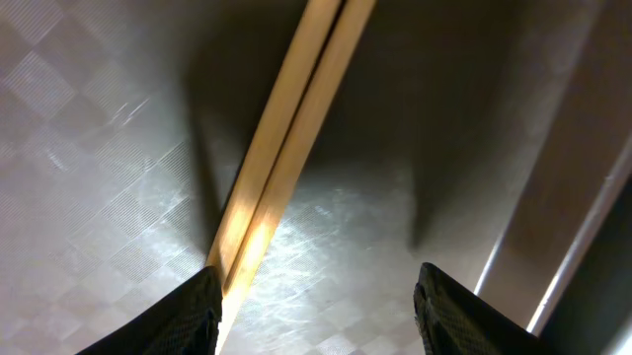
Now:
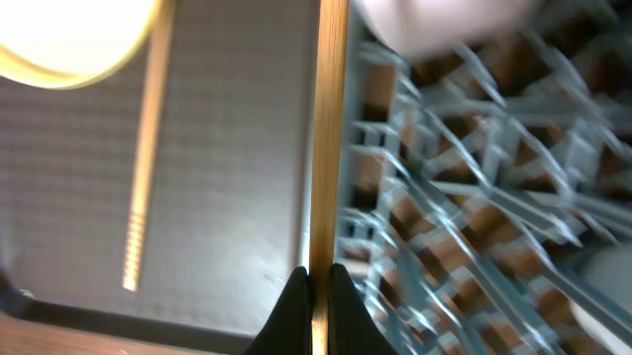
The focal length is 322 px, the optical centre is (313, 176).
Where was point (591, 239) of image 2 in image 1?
out of view
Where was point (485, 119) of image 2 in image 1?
out of view
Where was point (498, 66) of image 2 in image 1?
out of view
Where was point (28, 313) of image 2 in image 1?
out of view
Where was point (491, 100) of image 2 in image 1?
out of view
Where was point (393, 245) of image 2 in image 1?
out of view
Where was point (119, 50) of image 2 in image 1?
out of view
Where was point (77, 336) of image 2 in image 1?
out of view
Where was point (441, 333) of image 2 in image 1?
out of view
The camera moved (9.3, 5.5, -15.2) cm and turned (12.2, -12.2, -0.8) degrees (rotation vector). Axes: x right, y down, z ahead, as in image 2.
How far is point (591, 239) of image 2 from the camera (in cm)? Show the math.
Same point in image 1: out of view, so can't triangulate
Depth ≈ 21.8 cm
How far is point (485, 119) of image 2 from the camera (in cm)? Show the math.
Same point in image 1: out of view, so can't triangulate
Depth ≈ 21.2 cm
